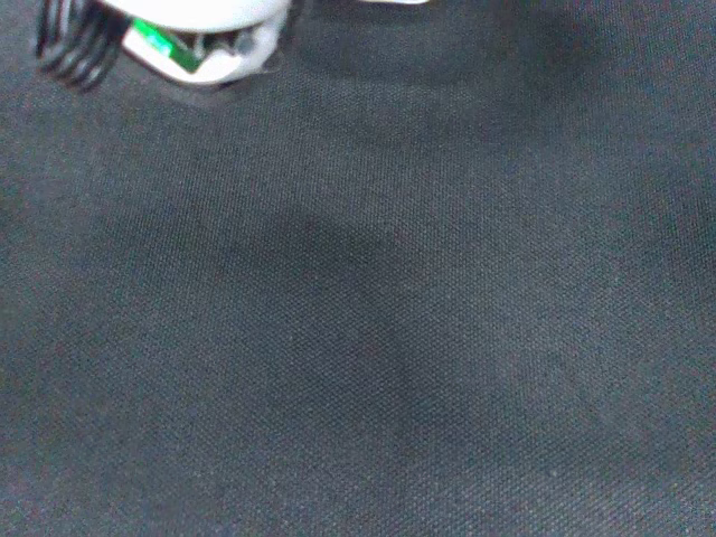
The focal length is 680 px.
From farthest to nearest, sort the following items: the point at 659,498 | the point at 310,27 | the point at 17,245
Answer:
the point at 310,27 → the point at 17,245 → the point at 659,498

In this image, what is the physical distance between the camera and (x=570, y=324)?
13.3 centimetres

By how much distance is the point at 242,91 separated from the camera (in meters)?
0.157

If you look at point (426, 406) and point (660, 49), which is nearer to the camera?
point (426, 406)

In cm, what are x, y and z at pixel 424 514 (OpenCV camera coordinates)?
(1.1, 4.3, 11.9)

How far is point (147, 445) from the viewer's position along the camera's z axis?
0.411 feet

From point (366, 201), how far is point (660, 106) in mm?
69

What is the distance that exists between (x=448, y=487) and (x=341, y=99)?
0.087 meters

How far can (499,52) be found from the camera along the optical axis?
16.0 centimetres

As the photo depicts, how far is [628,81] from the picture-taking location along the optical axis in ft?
0.510

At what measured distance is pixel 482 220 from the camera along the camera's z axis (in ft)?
0.468

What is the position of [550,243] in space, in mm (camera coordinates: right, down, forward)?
(39, -5, 140)

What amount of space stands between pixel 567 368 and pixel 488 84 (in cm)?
6.7

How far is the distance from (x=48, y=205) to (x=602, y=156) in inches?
4.67

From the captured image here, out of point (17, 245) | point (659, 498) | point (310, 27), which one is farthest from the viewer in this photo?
point (310, 27)

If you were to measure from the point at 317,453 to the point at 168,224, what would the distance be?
0.057 meters

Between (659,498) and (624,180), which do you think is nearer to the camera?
(659,498)

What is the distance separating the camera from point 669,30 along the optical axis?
6.34 inches

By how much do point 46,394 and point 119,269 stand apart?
28 mm

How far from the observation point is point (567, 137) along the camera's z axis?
0.493ft

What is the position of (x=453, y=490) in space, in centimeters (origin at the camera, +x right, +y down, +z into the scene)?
(1.6, 3.9, 12.1)

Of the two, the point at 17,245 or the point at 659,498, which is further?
the point at 17,245

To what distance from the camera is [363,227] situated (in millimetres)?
143
